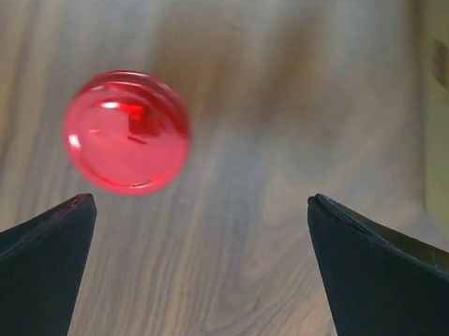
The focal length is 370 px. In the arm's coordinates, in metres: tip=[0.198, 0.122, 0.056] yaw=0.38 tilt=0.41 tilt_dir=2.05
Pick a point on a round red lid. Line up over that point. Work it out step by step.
Round red lid: at (126, 131)
Going straight down, the gripper lands at: (203, 147)
Offset right in the picture ≈ -0.037 m
Offset up in the picture ≈ 0.013 m
Picture right, in the arm's axes = (cos(yaw), sin(yaw)) = (cos(0.38), sin(0.38)) = (0.929, 0.371)
Picture up, in the arm's axes = (-sin(yaw), cos(yaw)) = (-0.371, 0.929)
Move = offset right × picture right + offset up × picture up = -0.037 × (0.929, 0.371) + 0.013 × (-0.371, 0.929) = (-0.039, -0.002) m
Goal = tip + move = (0.198, 0.122) + (-0.039, -0.002) = (0.159, 0.120) m
Distance to move = √((-0.039)² + (-0.002)²) = 0.039 m
Already lined up (within 0.02 m)? 0.039 ≥ 0.02, so no
